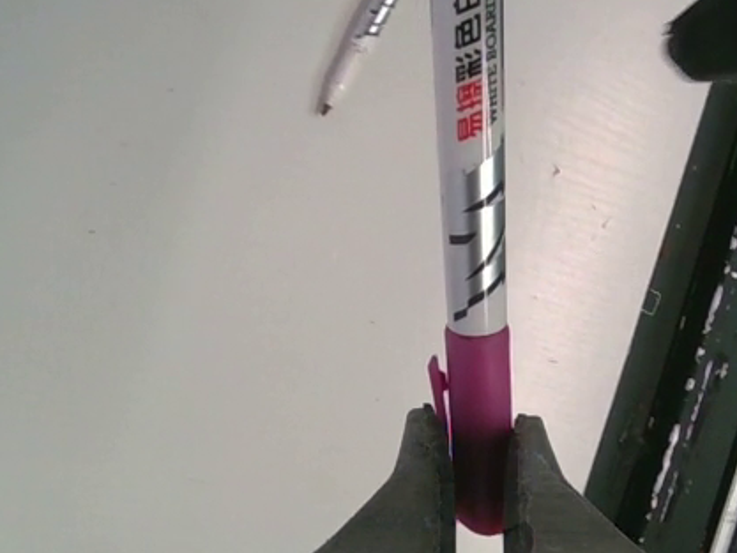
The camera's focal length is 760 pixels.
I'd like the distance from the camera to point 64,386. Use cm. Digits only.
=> 34.4
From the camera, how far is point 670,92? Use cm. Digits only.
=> 38.3
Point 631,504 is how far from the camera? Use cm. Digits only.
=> 39.3
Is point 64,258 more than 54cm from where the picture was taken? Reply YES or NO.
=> NO.
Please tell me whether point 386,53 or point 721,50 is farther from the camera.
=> point 386,53
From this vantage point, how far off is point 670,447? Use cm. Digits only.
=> 38.9
